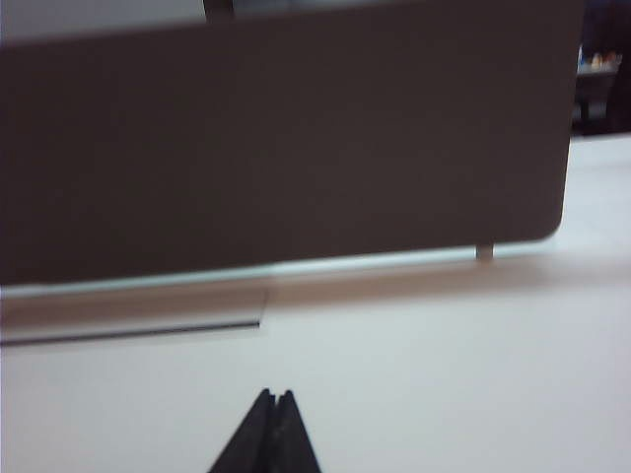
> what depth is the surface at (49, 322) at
59.5 cm
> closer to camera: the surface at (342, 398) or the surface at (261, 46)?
The surface at (342, 398)
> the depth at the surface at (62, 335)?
56.3 cm
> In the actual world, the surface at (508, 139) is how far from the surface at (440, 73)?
12.1 cm
